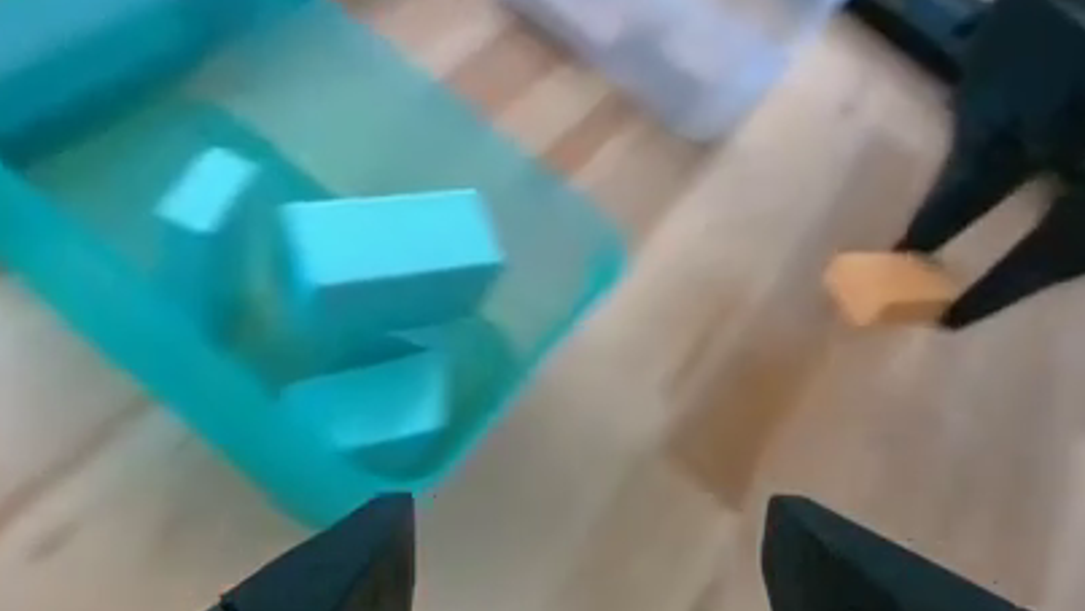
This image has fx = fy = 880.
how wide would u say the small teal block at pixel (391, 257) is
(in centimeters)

About 3.9 centimeters.

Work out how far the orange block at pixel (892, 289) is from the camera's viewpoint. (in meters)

About 0.336 meters.

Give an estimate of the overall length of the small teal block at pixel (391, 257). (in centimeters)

About 6.3 centimeters.

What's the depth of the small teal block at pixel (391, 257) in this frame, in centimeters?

About 25.0 centimeters.

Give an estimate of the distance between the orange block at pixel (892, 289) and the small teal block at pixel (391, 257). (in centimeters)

About 20.0 centimeters.

